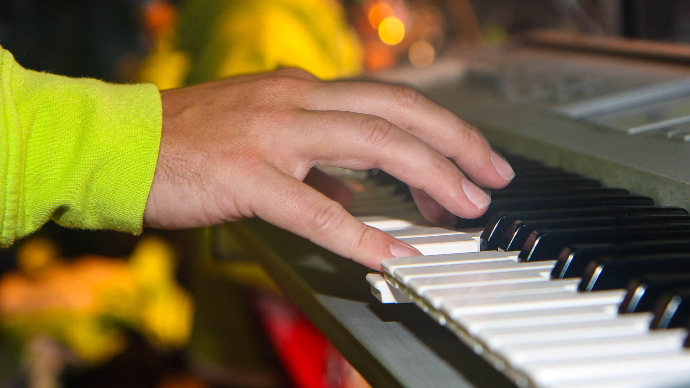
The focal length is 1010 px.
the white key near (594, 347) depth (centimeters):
27.8
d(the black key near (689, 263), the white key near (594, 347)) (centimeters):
6.4
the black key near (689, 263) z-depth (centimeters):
32.5
